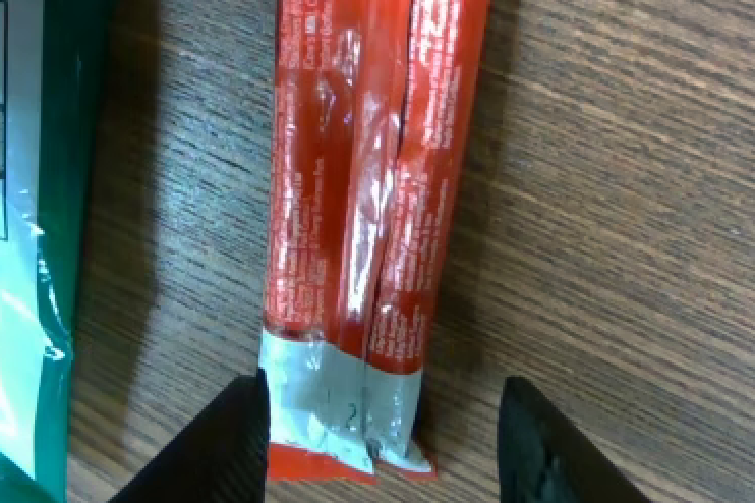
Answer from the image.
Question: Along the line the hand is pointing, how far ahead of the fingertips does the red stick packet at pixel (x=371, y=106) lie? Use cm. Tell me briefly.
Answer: Roughly 0.9 cm.

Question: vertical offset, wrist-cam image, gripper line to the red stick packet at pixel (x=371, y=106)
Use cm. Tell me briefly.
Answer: About 4.2 cm up.

